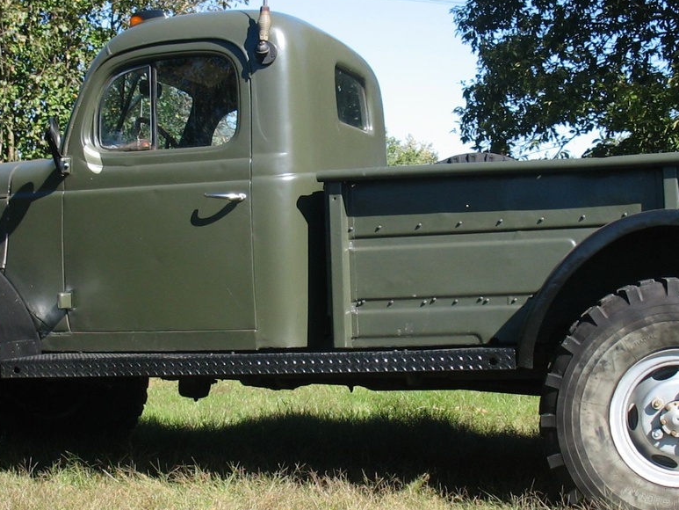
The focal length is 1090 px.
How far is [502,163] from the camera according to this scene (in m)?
4.46

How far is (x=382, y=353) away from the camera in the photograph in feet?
15.1

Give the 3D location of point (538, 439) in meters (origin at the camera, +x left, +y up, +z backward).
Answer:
(-1.18, -1.09, -6.45)

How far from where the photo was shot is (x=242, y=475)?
5.33m

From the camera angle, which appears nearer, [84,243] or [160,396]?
[84,243]

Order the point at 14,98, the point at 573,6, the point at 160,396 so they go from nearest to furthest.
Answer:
the point at 160,396
the point at 14,98
the point at 573,6

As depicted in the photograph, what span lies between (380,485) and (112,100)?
2.25 m

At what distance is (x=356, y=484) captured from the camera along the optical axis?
16.8 ft

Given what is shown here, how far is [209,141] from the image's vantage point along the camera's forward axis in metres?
5.07

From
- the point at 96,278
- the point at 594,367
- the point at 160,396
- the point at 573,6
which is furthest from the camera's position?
the point at 573,6

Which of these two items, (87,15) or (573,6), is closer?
(87,15)

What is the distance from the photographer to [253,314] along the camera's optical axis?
4.88 m

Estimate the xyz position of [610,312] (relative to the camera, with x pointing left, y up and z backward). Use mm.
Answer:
(-1071, -229, -4328)

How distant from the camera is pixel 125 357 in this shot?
5.06 meters

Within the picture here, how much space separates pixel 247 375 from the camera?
4844 mm

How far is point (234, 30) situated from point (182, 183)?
75cm

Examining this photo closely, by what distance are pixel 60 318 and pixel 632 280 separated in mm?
2683

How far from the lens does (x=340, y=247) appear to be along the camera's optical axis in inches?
183

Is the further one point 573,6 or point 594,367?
point 573,6

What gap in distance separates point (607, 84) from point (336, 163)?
11.1m

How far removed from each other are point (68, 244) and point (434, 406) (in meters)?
3.41

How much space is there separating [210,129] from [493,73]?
1312cm

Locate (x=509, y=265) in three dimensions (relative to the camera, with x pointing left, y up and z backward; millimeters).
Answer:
(-701, -47, -4525)
